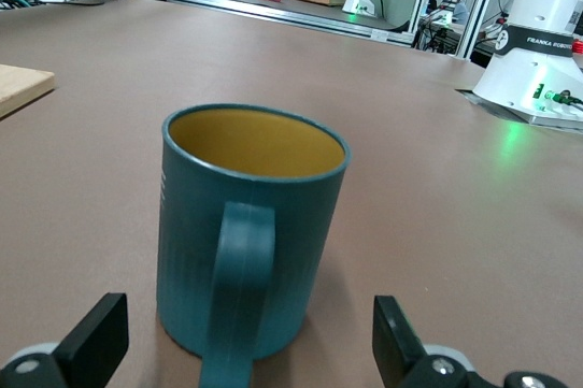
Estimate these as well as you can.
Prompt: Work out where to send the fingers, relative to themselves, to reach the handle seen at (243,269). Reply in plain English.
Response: About 0.0 cm left, 2.7 cm up and 3.4 cm back.

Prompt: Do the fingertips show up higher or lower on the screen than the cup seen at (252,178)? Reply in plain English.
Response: The fingertips are lower in the picture.

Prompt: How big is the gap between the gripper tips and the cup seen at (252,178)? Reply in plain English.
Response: The gap is 5.7 cm.

